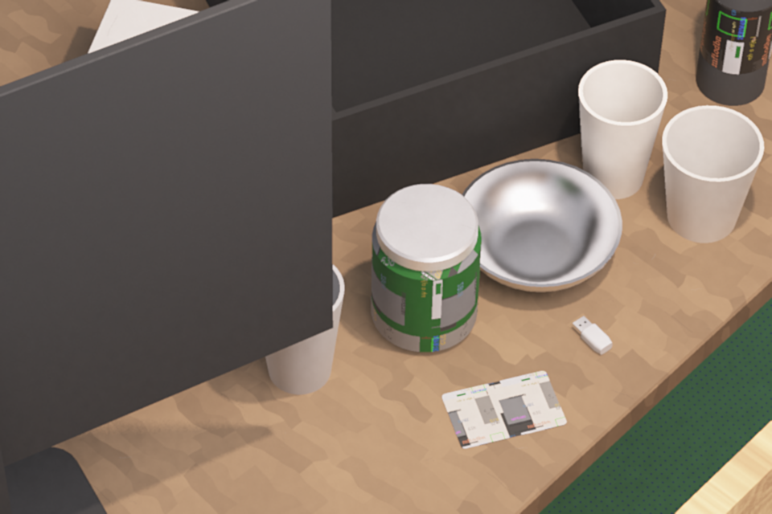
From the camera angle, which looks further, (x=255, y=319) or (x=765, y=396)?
(x=765, y=396)

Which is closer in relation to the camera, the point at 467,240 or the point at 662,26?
the point at 467,240

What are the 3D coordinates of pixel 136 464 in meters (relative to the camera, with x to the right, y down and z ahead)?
(-0.191, 0.159, 2.086)

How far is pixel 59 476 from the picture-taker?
2066mm

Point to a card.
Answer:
(503,409)

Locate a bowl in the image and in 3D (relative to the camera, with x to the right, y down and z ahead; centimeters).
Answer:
(544,224), at (13.0, -2.7, 223.7)

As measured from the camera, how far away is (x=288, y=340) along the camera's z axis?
1.987 m

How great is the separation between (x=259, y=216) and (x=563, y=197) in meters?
0.445

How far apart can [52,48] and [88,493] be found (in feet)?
1.562

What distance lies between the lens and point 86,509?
6.717 feet

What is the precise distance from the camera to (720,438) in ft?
9.815

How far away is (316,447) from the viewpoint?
2.098 m

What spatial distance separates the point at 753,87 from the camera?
2315 millimetres

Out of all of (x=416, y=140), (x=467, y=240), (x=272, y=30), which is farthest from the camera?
(x=416, y=140)

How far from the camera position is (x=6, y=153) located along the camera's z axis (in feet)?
5.545

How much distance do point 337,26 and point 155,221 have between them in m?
0.605

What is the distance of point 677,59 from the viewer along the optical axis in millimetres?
2362

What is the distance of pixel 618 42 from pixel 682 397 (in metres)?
0.867

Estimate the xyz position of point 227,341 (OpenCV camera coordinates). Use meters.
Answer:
(-0.114, 0.061, 1.950)
